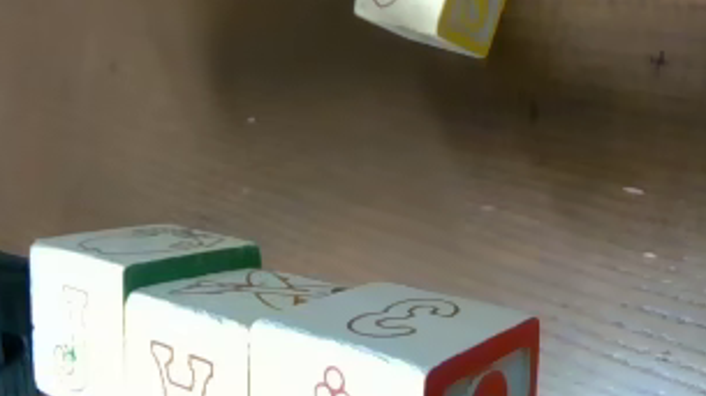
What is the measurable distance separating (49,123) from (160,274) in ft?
0.826

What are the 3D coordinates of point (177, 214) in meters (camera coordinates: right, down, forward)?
(-0.066, 0.006, 0.303)

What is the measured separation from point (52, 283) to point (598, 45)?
0.479 ft

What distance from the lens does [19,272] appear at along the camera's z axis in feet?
0.514

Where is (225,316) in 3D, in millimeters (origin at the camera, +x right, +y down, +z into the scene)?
(-18, 17, 111)

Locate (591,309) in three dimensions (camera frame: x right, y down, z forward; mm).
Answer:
(65, 30, 196)

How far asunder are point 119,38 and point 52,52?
49 mm

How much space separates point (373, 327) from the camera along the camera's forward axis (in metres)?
0.102

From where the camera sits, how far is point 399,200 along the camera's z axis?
23.8 centimetres

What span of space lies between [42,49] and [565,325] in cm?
28.2

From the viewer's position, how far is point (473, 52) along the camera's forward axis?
0.711ft

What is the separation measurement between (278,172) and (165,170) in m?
0.061

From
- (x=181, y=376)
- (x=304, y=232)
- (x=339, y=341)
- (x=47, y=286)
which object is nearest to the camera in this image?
(x=339, y=341)

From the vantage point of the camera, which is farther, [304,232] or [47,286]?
[304,232]

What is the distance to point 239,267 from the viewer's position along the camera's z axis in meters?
0.148

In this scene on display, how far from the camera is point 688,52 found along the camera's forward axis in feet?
0.608

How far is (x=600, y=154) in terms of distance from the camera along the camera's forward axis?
0.650 ft

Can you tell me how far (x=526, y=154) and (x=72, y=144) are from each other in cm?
22.0

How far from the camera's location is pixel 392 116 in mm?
243

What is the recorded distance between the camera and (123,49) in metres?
0.333

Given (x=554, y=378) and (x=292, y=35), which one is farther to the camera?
(x=292, y=35)

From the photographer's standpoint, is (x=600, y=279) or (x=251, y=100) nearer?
(x=600, y=279)

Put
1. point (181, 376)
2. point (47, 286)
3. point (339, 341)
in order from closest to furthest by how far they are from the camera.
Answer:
point (339, 341), point (181, 376), point (47, 286)
